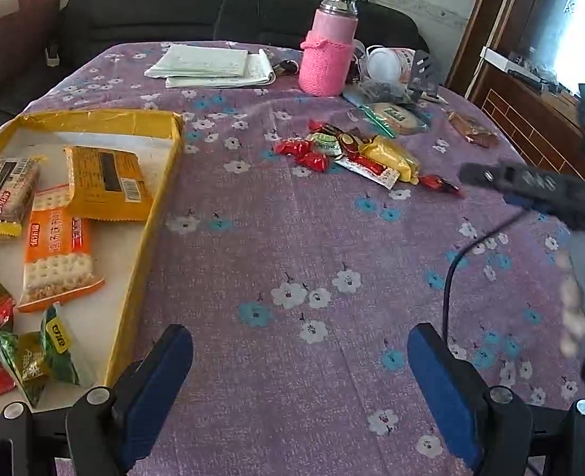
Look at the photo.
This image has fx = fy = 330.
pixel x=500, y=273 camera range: 30.0 centimetres.
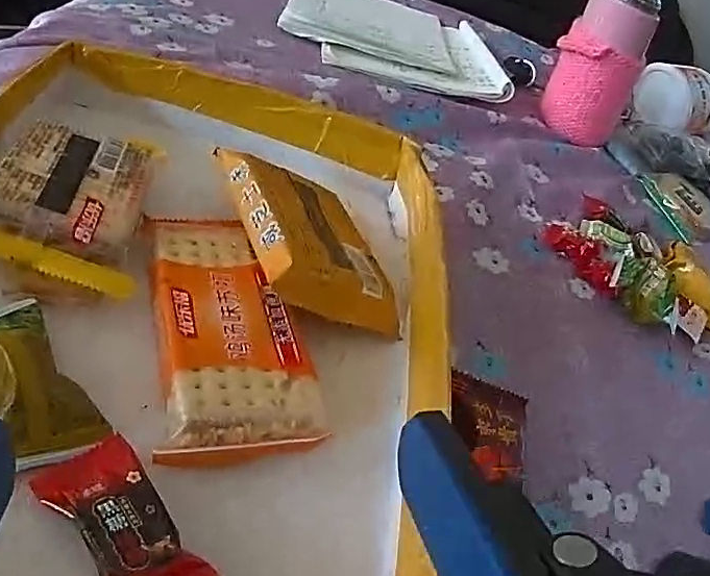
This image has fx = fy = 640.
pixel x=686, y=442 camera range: 33.4 centimetres.
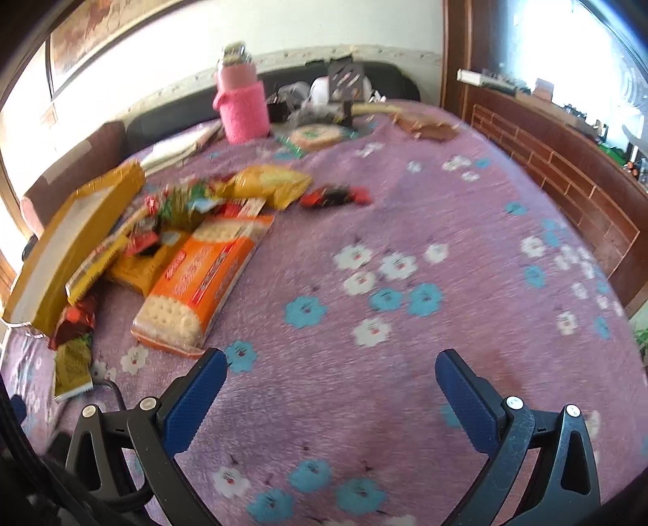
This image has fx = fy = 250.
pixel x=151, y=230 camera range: 17.4 centimetres.
